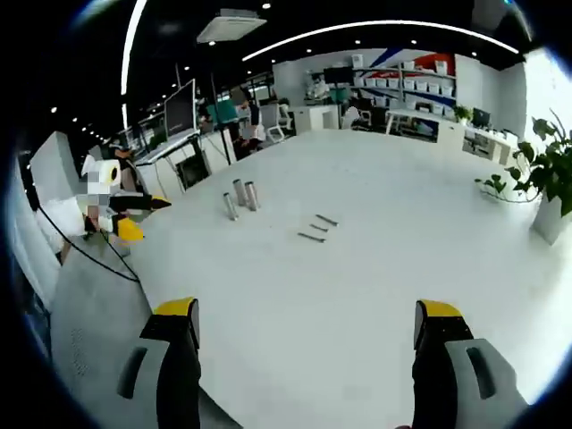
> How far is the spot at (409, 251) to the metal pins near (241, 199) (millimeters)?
I get 368mm.
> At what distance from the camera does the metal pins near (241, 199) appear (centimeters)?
About 43.5cm.
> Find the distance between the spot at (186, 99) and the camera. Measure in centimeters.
The spot at (186, 99) sits about 60.2cm away.
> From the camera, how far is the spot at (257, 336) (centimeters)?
19.4cm.
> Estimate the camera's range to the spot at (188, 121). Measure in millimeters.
Approximately 644mm.
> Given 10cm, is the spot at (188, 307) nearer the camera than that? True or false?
true
